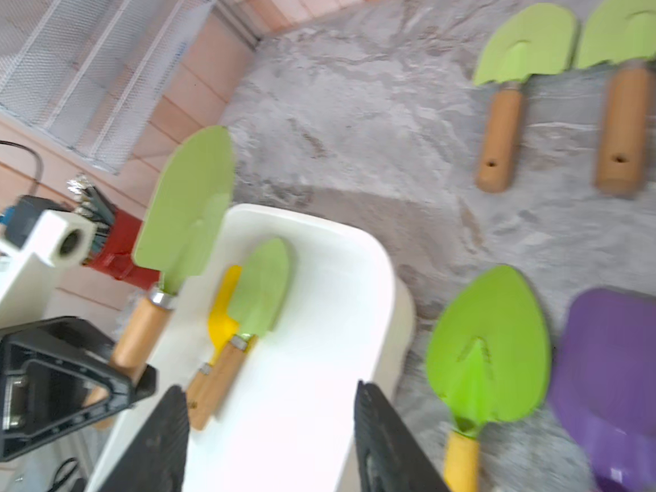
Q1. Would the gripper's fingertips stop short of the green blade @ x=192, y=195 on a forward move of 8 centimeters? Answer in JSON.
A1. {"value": true}

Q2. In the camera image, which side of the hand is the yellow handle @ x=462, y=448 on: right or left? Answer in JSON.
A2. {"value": "right"}

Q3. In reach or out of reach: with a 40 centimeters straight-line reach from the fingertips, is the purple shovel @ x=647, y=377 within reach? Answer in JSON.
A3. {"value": true}

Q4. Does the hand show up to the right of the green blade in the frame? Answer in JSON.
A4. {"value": true}

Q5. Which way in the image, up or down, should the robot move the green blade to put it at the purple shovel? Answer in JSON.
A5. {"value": "down"}

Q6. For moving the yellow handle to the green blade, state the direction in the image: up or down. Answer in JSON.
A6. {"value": "up"}

